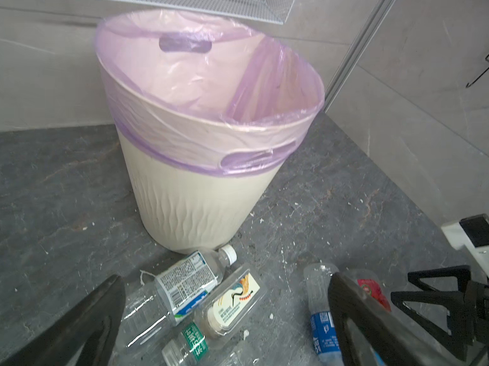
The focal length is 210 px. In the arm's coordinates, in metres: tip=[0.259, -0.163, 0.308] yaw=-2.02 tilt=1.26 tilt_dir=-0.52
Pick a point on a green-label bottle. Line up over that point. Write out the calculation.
Green-label bottle: at (190, 343)
Going straight down, the gripper lands at: (185, 358)
Gap right in the picture ~ 0.004 m
Gap up in the picture ~ 0.013 m
Picture right, in the arm's axes = (cos(yaw), sin(yaw)) = (cos(-2.02), sin(-2.02)) = (-0.434, -0.901)
Picture up, in the arm's axes = (-sin(yaw), cos(yaw)) = (0.901, -0.434)
Move = gap right * picture right + gap up * picture up = 0.004 * (-0.434, -0.901) + 0.013 * (0.901, -0.434) = (0.010, -0.009) m
Goal = tip + move = (0.259, -0.163) + (0.010, -0.009) = (0.269, -0.172) m
Length of the move = sqrt(0.010**2 + (-0.009)**2) = 0.013 m
Lined up already (within 0.02 m)? 0.013 < 0.02, so yes
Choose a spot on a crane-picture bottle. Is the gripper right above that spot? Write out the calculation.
Crane-picture bottle: at (233, 299)
Going straight down, the gripper lands at: (185, 358)
Gap right in the picture ~ 0.059 m
Gap up in the picture ~ 0.060 m
Picture right, in the arm's axes = (cos(yaw), sin(yaw)) = (cos(-2.02), sin(-2.02)) = (-0.434, -0.901)
Picture up, in the arm's axes = (-sin(yaw), cos(yaw)) = (0.901, -0.434)
Move = gap right * picture right + gap up * picture up = 0.059 * (-0.434, -0.901) + 0.060 * (0.901, -0.434) = (0.028, -0.079) m
Goal = tip + move = (0.259, -0.163) + (0.028, -0.079) = (0.287, -0.242) m
Length of the move = sqrt(0.028**2 + (-0.079)**2) = 0.084 m
Lined up (within 0.02 m)? 0.084 >= 0.02, so no
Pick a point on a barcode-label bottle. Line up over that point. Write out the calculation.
Barcode-label bottle: at (186, 283)
Going straight down, the gripper lands at: (185, 358)
Gap right in the picture ~ -0.009 m
Gap up in the picture ~ 0.076 m
Picture right, in the arm's axes = (cos(yaw), sin(yaw)) = (cos(-2.02), sin(-2.02)) = (-0.434, -0.901)
Picture up, in the arm's axes = (-sin(yaw), cos(yaw)) = (0.901, -0.434)
Move = gap right * picture right + gap up * picture up = -0.009 * (-0.434, -0.901) + 0.076 * (0.901, -0.434) = (0.072, -0.025) m
Goal = tip + move = (0.259, -0.163) + (0.072, -0.025) = (0.331, -0.188) m
Length of the move = sqrt(0.072**2 + (-0.025)**2) = 0.076 m
Lined up already (within 0.02 m)? 0.076 >= 0.02, so no
